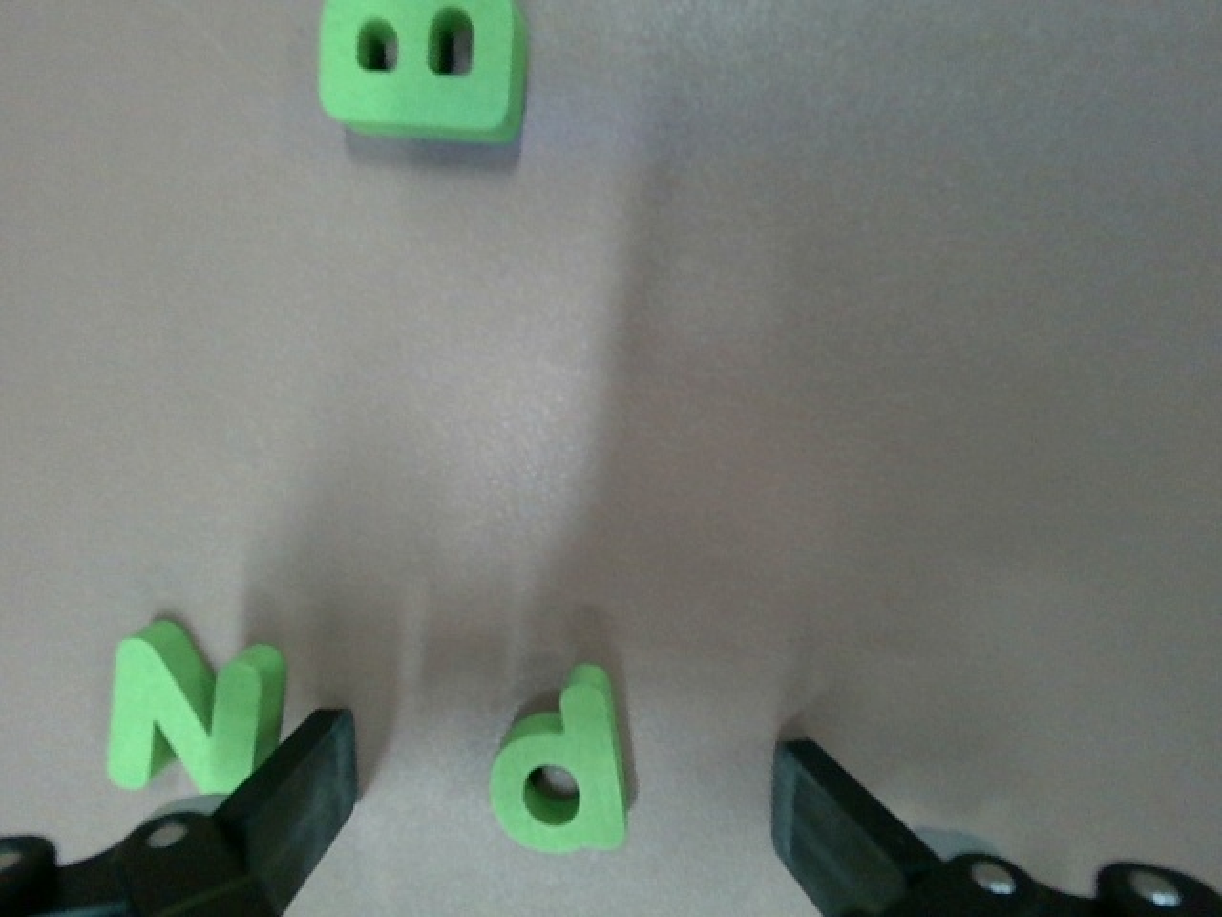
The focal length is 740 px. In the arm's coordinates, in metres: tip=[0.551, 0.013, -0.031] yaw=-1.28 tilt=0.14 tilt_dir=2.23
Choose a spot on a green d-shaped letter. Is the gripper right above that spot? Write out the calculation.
Green d-shaped letter: at (575, 740)
Going straight down, the gripper lands at: (570, 746)
Gap right in the image ≈ 0.008 m
Gap up in the image ≈ 0.019 m
Image right, in the arm's axes = (cos(yaw), sin(yaw)) = (cos(-1.28), sin(-1.28)) = (0.287, -0.958)
Image up, in the arm's axes = (-sin(yaw), cos(yaw)) = (0.958, 0.287)
Move = gap right * image right + gap up * image up = 0.008 * (0.287, -0.958) + 0.019 * (0.958, 0.287) = (0.020, -0.002) m
Goal = tip + move = (0.551, 0.013) + (0.020, -0.002) = (0.571, 0.011) m
Distance to move = sqrt(0.020^2 + (-0.002)^2) = 0.02010 m
Lined up (within 0.02 m)? 0.02010 >= 0.02, so no
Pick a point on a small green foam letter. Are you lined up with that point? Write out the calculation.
Small green foam letter: at (218, 721)
Going straight down, the gripper lands at: (570, 746)
Gap right in the image ≈ -0.060 m
Gap up in the image ≈ 0.020 m
Image right, in the arm's axes = (cos(yaw), sin(yaw)) = (cos(-1.28), sin(-1.28)) = (0.287, -0.958)
Image up, in the arm's axes = (-sin(yaw), cos(yaw)) = (0.958, 0.287)
Move = gap right * image right + gap up * image up = -0.060 * (0.287, -0.958) + 0.020 * (0.958, 0.287) = (0.002, 0.063) m
Goal = tip + move = (0.551, 0.013) + (0.002, 0.063) = (0.553, 0.076) m
Distance to move = sqrt(0.002^2 + 0.063^2) = 0.063 m
Lined up (within 0.02 m)? 0.063 >= 0.02, so no
